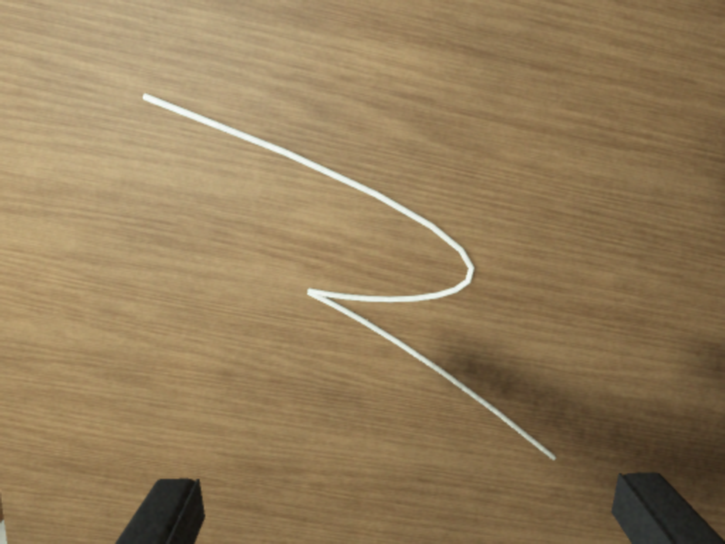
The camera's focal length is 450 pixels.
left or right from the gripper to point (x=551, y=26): right
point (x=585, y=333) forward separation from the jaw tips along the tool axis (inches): 6
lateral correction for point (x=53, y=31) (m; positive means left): 0.15
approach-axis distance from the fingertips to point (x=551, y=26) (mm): 138
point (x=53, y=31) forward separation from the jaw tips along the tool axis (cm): 14
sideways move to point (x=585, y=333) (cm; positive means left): -12
